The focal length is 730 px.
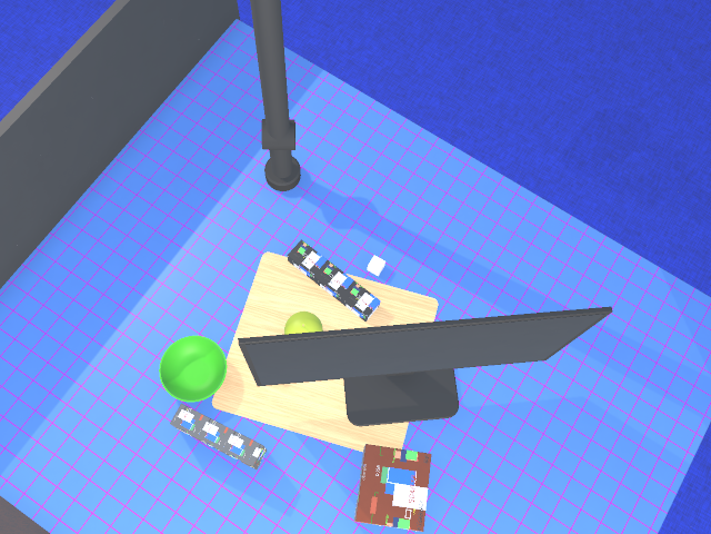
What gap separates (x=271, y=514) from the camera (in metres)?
1.356

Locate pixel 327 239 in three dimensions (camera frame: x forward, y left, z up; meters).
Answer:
(1.543, 0.060, 0.057)

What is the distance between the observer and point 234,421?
1.410m

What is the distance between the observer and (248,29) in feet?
5.608

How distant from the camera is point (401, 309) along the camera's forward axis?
4.910 feet

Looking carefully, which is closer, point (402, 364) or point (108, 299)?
point (402, 364)

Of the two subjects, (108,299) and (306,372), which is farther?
(108,299)

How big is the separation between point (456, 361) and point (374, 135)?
57.9 cm

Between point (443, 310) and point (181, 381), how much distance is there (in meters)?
0.542

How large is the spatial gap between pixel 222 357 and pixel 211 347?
3.3cm

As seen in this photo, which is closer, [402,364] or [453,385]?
[402,364]

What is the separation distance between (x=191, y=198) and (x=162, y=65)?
0.287 metres

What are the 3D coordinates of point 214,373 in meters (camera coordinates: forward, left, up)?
(1.430, 0.275, -0.208)

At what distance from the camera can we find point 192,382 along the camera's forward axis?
1424 millimetres

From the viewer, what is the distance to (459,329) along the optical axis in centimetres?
108.6

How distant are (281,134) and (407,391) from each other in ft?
1.806

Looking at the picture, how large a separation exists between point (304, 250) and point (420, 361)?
1.187ft

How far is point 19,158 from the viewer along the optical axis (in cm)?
130.0

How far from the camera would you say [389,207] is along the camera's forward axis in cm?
157.4

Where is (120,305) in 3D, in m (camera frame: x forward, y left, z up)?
(1.475, 0.474, -0.077)

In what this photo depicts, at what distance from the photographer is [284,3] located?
2620 mm
